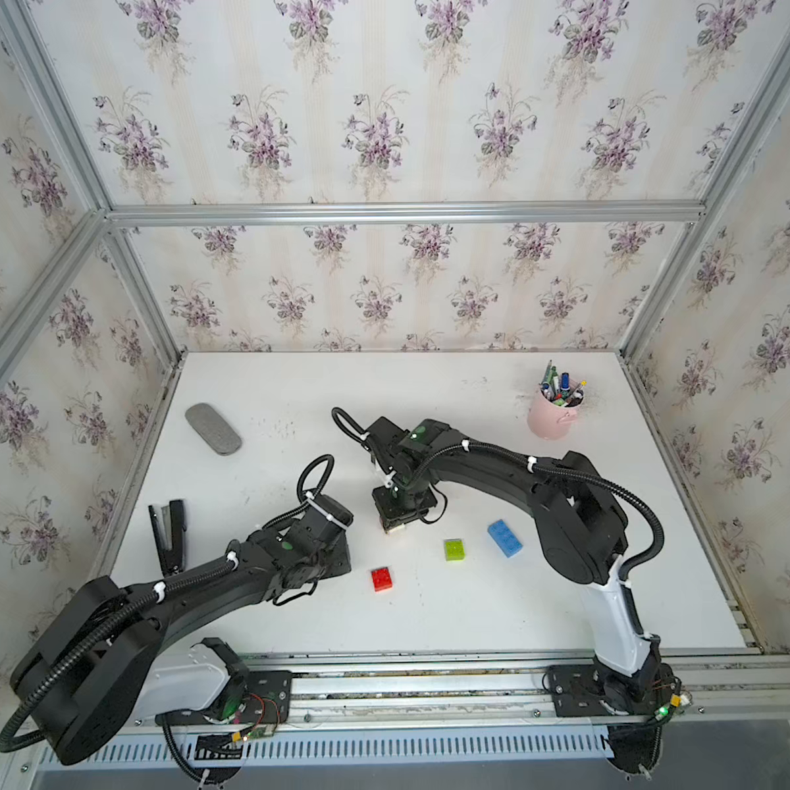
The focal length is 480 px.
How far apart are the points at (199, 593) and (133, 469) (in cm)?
65.7
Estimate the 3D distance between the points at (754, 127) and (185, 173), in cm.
102.3
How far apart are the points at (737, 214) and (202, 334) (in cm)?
118.1
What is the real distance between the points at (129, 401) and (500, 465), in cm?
87.0
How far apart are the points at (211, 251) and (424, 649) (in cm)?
89.4
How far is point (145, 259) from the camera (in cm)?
104.9
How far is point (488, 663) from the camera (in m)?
0.777
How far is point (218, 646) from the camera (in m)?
0.680
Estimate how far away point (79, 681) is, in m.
0.409
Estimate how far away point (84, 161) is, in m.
0.858
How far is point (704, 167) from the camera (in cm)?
92.2
